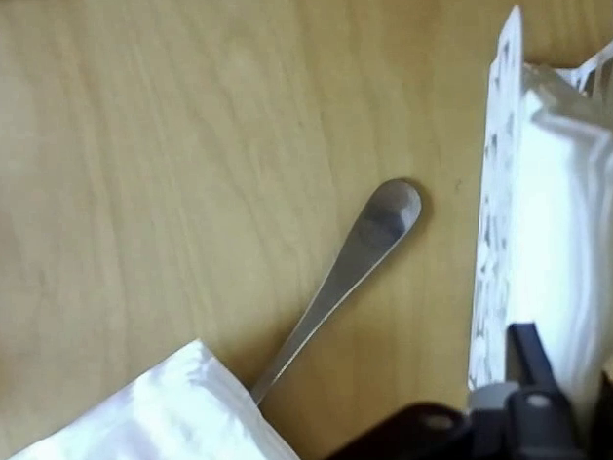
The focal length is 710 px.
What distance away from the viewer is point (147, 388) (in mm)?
343

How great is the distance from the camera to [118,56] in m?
0.360

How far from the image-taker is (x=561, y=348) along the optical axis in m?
0.141

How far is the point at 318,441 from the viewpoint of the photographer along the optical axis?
36.3 cm

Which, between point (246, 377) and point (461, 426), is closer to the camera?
point (461, 426)

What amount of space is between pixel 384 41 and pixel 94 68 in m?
0.137

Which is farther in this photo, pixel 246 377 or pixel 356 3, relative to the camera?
pixel 246 377

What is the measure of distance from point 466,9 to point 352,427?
21.0cm

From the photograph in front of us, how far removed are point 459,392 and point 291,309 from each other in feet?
0.306

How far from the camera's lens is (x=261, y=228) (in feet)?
1.166

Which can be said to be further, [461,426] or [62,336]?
[62,336]

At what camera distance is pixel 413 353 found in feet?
1.142

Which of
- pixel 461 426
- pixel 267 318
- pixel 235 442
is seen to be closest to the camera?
pixel 461 426

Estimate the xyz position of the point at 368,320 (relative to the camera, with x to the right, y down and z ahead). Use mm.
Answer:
(31, 45, 351)

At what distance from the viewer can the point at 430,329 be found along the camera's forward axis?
34.5cm

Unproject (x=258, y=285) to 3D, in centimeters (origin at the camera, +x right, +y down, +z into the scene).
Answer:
(-2.3, 2.7, 35.9)

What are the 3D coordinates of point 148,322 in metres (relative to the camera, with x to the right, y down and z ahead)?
(-0.078, 0.047, 0.373)

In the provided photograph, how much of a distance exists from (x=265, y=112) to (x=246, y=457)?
0.162m

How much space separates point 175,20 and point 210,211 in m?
0.089

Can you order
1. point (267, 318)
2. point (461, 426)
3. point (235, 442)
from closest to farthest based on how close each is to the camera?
point (461, 426) → point (235, 442) → point (267, 318)

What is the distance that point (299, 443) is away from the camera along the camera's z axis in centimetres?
36.5

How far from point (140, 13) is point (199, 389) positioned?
176 mm

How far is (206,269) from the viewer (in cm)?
36.3
